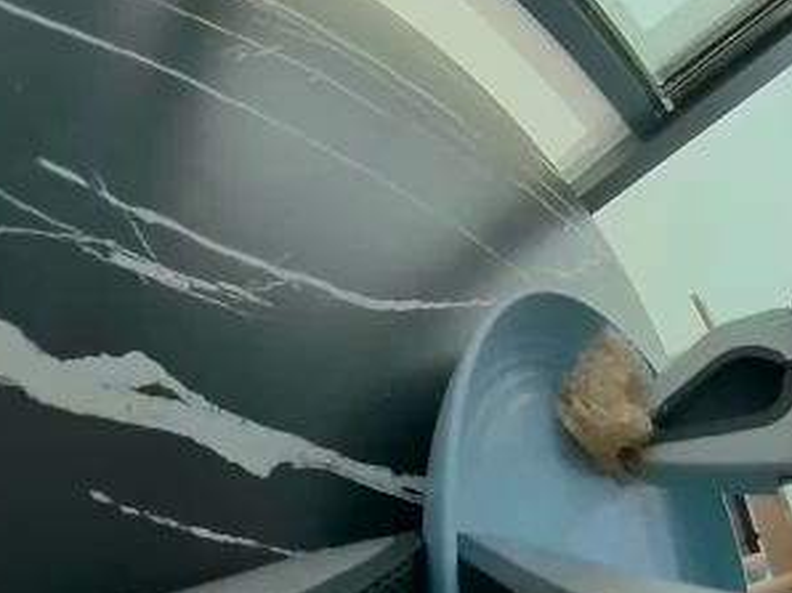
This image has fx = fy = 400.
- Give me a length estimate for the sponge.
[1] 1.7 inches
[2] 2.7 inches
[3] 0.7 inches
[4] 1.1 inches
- 2
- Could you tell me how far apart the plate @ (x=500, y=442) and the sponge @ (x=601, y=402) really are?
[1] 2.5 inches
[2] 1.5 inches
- 1
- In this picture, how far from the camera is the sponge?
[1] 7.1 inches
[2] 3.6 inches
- 1
